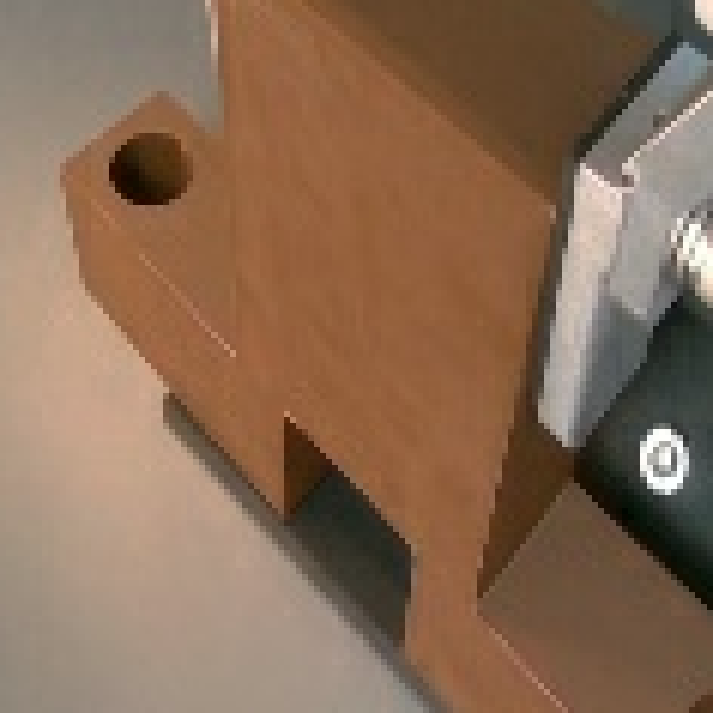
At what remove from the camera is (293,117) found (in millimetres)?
136

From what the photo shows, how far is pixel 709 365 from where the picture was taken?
7.56 inches

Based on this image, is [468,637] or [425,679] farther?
[425,679]

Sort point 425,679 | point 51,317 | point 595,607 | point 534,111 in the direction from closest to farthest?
point 534,111 → point 595,607 → point 425,679 → point 51,317

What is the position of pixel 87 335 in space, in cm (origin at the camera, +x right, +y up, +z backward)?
(-8.0, 0.4, -28.2)

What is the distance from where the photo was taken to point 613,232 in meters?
0.10

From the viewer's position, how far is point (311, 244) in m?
0.15

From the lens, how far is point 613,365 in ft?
0.41

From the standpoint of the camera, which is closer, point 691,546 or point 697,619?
point 697,619

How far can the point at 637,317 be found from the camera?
0.11 metres

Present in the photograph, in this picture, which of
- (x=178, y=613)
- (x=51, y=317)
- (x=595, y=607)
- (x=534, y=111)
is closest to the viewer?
(x=534, y=111)

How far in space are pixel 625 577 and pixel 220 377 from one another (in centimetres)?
8.4

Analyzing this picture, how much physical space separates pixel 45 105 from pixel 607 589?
0.20 meters

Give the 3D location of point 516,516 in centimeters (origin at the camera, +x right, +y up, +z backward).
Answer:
(2.6, -2.0, -15.4)

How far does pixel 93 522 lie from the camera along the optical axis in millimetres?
283

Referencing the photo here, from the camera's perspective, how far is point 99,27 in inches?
10.88

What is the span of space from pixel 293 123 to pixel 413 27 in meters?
0.02

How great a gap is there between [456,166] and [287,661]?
0.520 feet

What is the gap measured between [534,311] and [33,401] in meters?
0.22

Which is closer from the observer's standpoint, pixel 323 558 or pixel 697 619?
pixel 697 619

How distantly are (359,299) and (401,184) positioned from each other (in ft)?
0.07

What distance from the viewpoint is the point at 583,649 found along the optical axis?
0.514ft

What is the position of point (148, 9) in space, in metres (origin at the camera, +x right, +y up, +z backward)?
(-0.058, 0.073, -0.268)
